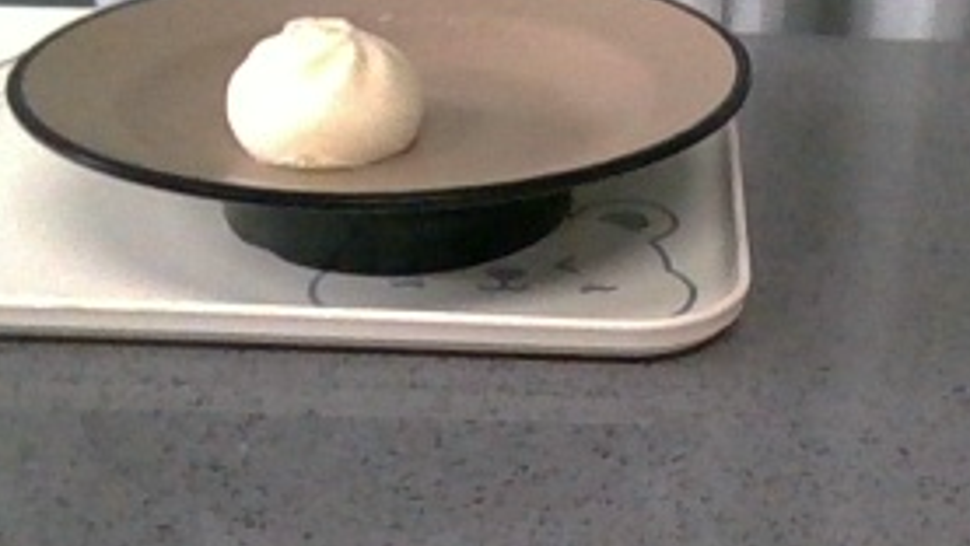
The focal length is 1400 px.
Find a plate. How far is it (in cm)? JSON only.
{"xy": [569, 78], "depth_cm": 49.7}
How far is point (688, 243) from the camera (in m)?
0.446
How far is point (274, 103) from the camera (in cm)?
41.7
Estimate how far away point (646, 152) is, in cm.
37.8
